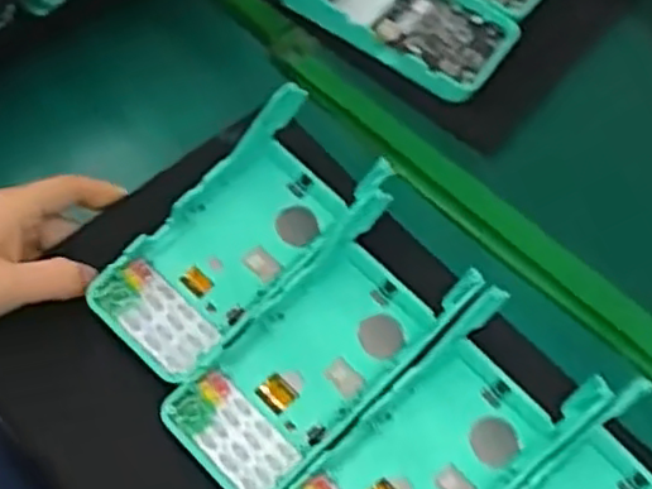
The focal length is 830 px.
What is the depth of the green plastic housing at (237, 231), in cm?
46.9
